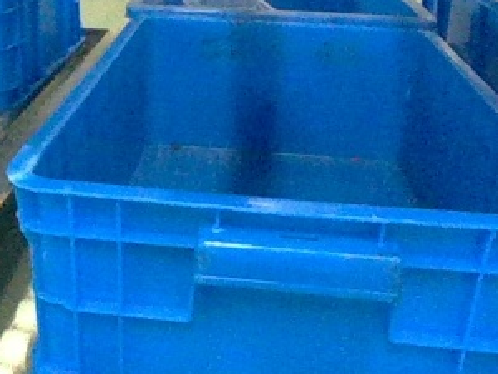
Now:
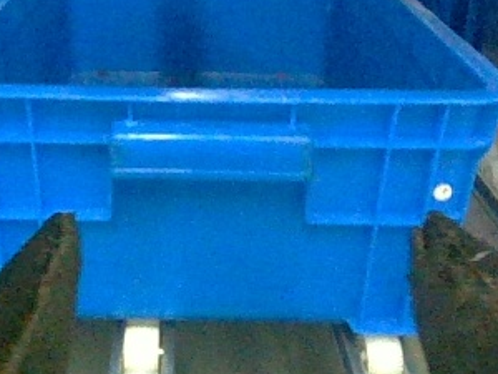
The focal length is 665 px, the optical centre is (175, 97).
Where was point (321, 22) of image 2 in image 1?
[399, 108]
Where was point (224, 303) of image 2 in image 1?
out of view
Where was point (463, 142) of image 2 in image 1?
out of view
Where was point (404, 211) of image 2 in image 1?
[495, 338]
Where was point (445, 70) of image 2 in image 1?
out of view
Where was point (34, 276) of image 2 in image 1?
on the gripper
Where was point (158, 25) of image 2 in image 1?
[234, 103]
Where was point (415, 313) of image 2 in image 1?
on the gripper
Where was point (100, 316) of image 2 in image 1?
out of view
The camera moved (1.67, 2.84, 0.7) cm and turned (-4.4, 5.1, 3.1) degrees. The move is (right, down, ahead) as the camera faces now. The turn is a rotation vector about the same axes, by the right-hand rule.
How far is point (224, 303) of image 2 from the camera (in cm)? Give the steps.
In image 1: out of view, so can't triangulate
Depth ≈ 39.8 cm
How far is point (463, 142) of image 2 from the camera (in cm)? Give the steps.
In image 1: out of view, so can't triangulate
Depth ≈ 34.3 cm
